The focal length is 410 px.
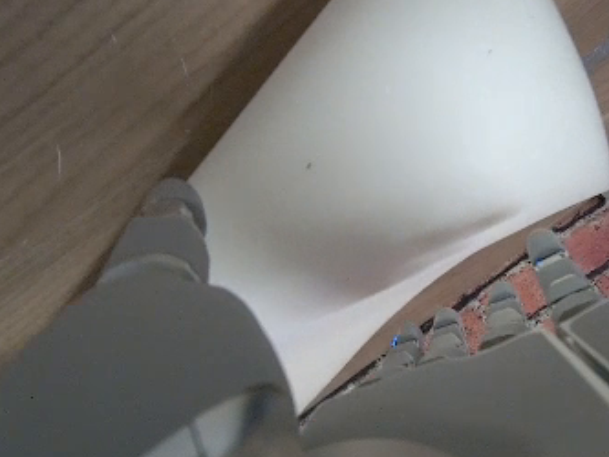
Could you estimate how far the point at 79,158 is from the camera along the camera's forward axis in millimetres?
207

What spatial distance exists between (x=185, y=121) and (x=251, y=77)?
0.038 m

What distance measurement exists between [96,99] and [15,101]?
2.7 centimetres

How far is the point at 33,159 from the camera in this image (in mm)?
200

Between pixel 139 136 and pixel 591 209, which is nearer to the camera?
pixel 139 136

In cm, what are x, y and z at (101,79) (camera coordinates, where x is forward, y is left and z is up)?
(18.9, 8.2, 5.6)

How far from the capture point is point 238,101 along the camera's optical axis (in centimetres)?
22.0

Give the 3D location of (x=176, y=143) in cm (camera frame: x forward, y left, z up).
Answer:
(22.1, 6.2, 3.8)

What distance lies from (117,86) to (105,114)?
13 millimetres

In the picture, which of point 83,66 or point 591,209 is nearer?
point 83,66

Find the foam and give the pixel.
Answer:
[412,181]

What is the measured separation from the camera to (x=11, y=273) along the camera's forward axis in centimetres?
23.1

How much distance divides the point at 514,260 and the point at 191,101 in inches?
19.37

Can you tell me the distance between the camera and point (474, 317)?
52.5 centimetres

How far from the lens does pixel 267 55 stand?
0.211m

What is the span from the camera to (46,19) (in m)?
0.170

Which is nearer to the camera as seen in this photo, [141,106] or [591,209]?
[141,106]

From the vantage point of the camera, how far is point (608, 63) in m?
0.334
